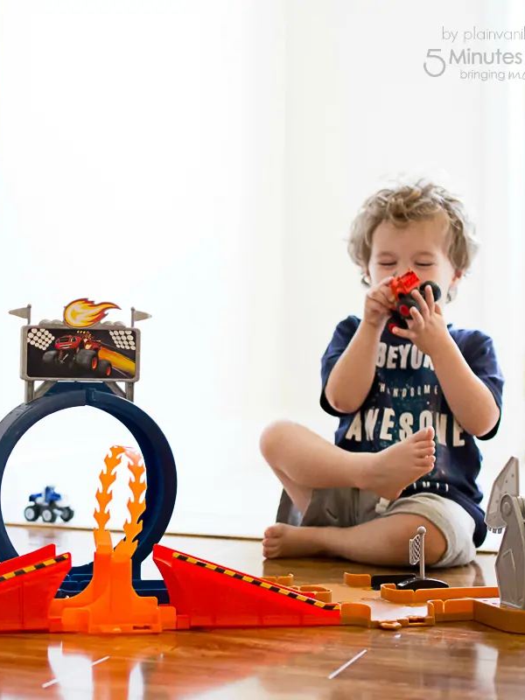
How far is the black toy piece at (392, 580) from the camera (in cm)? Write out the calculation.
Opposite edges: (371, 577), (414, 576)
Real size ~ 4.7 cm
Size in pixels = sqrt((414 - 371)**2 + (577 - 576)**2) = 43 px
Focal length ~ 1070 px
Depth = focal length * real size / size in pixels = 1070 * 4.7 / 43 = 117.0 cm
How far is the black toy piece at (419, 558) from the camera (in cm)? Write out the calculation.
Opposite edges: (422, 526), (422, 589)
Real size ~ 6.4 cm
Size in pixels = 589 - 526 = 63 px
Depth = focal length * real size / size in pixels = 1070 * 6.4 / 63 = 108.7 cm
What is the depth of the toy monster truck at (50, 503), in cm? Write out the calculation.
Opposite edges: (23, 511), (74, 511)
Real size ~ 7.9 cm
Size in pixels = 74 - 23 = 51 px
Depth = focal length * real size / size in pixels = 1070 * 7.9 / 51 = 165.7 cm
